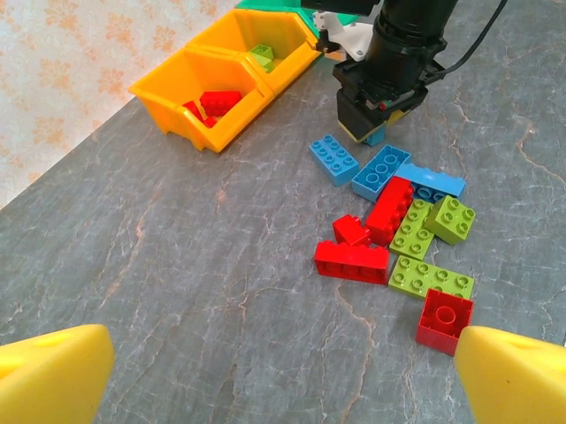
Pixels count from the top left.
**The lime green brick near (413, 276): nearer than 4.1 inches to the end effector's fingertips? Answer yes or no.**
No

**Is the gripper's aim off the blue brick near (329, 154) by no more than 2 inches? Answer yes or no.**
No

**How far forward is the blue brick near (329, 154), measured from the fingertips along where the gripper points? I need it in inches.**
13.0 inches

